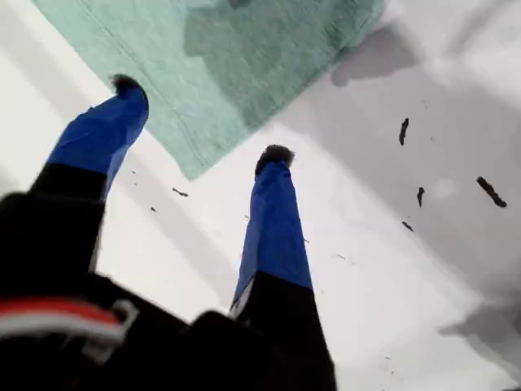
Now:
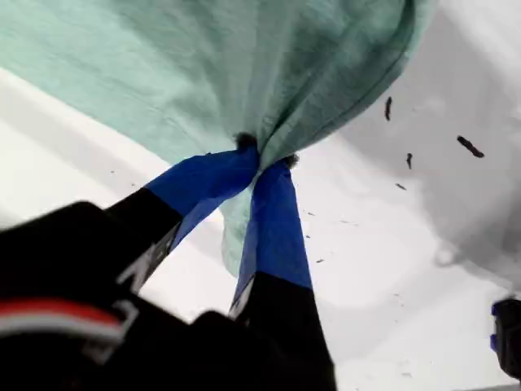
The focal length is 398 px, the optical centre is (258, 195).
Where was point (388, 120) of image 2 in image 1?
[402, 144]
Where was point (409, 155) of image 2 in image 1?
[421, 189]
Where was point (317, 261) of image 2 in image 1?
hidden
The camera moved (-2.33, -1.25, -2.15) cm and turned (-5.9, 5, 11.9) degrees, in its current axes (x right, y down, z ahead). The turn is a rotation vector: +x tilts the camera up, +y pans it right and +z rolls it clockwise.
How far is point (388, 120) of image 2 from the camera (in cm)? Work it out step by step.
Match in image 1: (402, 144)
Lens distortion: small
Corrected for the turn = (402, 144) rotated by (5.9, -5, -11.9) degrees = (349, 79)
Parallax in y = 79 - 120 = -41 px
Pixels from centre = 79 - 195 = -116 px
Depth = (focal length · move down - pixels from centre · move ahead) / parallax = (398 · (-1.25) - (-116) · (-2.15)) / (-41) = (-497.5 - 249.4) / (-41) = -746.9 / (-41) = 18.2 cm
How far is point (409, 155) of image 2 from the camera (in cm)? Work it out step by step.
Match in image 1: (421, 189)
Lens distortion: small
Corrected for the turn = (421, 189) rotated by (5.9, -5, -11.9) degrees = (375, 119)
Parallax in y = 119 - 155 = -36 px
Pixels from centre = 119 - 195 = -76 px
Depth = (focal length · move down - pixels from centre · move ahead) / parallax = (398 · (-1.25) - (-76) · (-2.15)) / (-36) = (-497.5 - 163.4) / (-36) = -660.9 / (-36) = 18.4 cm
